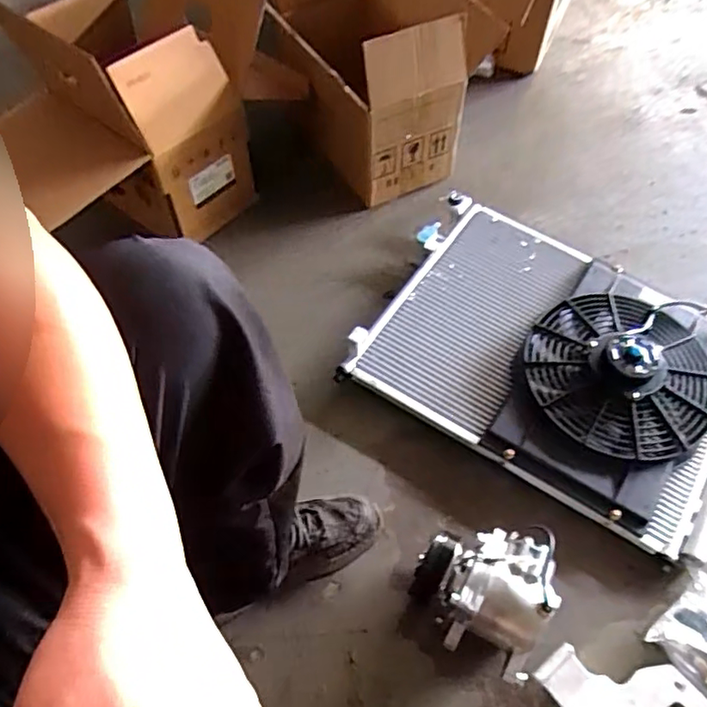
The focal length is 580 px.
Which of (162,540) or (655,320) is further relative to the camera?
(655,320)

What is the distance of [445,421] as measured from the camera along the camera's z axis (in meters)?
0.84

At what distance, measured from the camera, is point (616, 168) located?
1161 millimetres

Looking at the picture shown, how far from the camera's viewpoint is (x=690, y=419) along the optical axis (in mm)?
782

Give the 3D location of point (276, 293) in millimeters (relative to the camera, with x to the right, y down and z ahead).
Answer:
(-128, -96, 1006)

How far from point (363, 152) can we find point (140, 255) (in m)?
0.73

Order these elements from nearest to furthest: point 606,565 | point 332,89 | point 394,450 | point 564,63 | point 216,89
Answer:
1. point 606,565
2. point 394,450
3. point 216,89
4. point 332,89
5. point 564,63

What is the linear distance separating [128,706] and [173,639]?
0.102ft

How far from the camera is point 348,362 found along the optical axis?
878 mm

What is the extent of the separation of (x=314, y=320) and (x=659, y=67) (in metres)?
0.99

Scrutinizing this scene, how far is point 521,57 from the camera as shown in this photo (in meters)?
1.27

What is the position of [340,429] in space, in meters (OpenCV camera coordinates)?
(-0.020, 0.118, 0.883)

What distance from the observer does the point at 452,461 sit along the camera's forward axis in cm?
83.0

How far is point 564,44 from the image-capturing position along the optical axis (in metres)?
1.37

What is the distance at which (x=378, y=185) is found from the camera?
3.595 feet

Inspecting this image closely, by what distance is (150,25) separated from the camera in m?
1.18

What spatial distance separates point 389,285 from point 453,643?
58.9 cm

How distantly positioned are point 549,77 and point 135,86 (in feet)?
2.81

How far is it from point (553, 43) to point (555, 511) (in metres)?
1.06

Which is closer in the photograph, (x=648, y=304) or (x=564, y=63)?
(x=648, y=304)

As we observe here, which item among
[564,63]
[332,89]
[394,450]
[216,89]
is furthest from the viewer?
[564,63]

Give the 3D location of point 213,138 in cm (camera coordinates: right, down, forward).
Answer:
(-22.1, -33.8, 99.0)

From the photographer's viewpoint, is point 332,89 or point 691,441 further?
point 332,89
